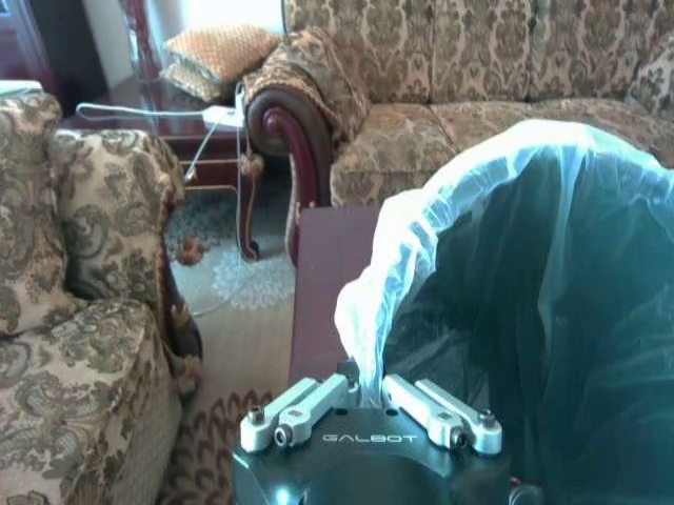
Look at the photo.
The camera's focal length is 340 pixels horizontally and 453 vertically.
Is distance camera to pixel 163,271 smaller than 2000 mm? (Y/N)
Y

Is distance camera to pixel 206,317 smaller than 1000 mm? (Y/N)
N

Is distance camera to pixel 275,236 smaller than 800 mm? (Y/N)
N

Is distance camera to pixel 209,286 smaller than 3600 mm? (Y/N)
Y

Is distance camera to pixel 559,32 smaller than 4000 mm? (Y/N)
Y

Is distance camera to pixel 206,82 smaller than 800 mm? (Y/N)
N

